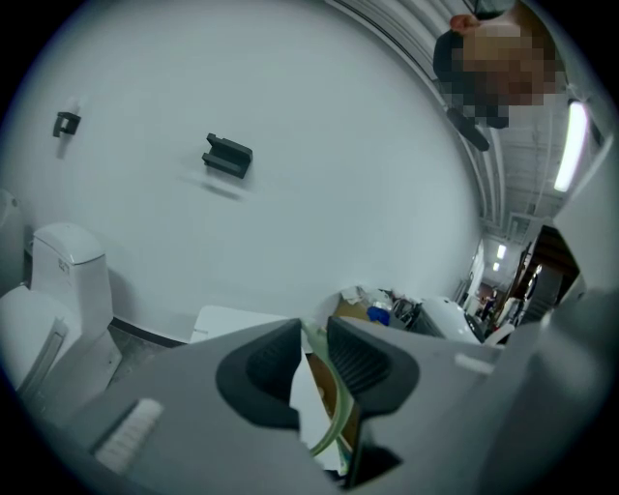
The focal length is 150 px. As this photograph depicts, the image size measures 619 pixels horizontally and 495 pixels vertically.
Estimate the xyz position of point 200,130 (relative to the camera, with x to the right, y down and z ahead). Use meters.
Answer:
(-0.450, -0.471, 0.397)

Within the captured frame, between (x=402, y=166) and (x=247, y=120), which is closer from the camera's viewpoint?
(x=247, y=120)

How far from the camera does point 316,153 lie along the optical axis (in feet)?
1.931

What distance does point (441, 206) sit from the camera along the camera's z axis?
1.046 m

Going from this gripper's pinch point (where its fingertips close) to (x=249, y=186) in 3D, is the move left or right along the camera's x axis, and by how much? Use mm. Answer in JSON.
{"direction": "left", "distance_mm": 271}

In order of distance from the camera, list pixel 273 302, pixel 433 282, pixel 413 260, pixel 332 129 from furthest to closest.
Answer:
pixel 433 282 > pixel 413 260 > pixel 273 302 > pixel 332 129

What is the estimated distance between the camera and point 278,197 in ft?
1.948

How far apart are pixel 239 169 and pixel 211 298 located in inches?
23.58

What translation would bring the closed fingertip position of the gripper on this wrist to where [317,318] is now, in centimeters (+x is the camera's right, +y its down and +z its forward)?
(2.0, 40.2, 76.5)

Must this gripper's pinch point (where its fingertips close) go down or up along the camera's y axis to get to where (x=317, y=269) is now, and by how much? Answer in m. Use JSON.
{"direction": "down", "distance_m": 0.062}

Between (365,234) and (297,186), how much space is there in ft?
1.492

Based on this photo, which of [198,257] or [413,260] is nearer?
[198,257]

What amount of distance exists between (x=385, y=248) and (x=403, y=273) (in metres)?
0.348

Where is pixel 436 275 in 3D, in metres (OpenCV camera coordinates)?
(1.379, 0.308, 1.328)

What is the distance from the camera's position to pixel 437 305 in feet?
1.813

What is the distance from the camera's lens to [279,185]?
22.80 inches

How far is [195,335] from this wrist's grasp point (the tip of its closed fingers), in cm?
51.3

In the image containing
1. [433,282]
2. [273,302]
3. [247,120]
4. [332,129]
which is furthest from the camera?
[433,282]

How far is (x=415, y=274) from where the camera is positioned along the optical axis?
1.110 metres

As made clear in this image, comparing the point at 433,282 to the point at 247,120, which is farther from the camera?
the point at 433,282

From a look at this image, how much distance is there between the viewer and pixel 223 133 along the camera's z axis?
1.438 feet

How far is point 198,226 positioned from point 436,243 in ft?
5.798

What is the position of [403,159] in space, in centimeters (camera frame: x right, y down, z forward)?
(57.7, -56.7, 75.6)

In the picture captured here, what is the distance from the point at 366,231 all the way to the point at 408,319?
1.695 ft

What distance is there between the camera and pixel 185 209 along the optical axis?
0.469 m

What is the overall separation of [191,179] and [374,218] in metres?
0.908

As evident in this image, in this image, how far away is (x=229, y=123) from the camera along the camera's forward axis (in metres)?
0.431
